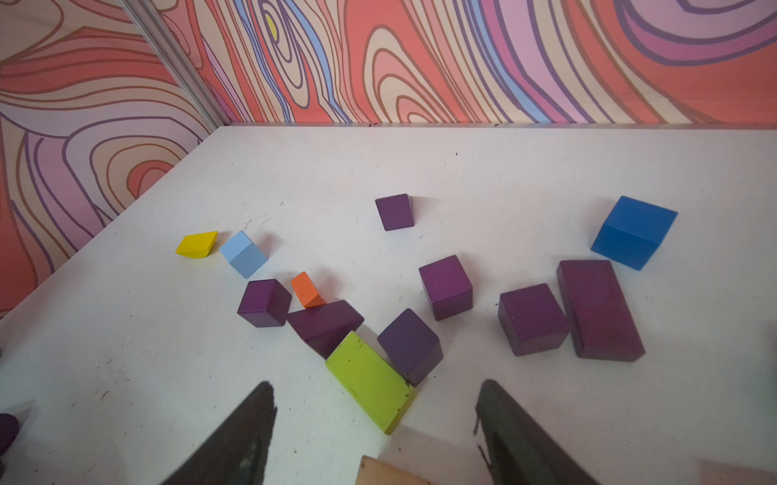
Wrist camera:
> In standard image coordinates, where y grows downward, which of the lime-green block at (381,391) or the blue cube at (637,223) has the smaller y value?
The blue cube.
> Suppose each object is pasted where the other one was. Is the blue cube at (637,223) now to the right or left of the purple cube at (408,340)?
Left.
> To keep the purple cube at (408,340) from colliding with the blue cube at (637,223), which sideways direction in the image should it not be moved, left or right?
Right.
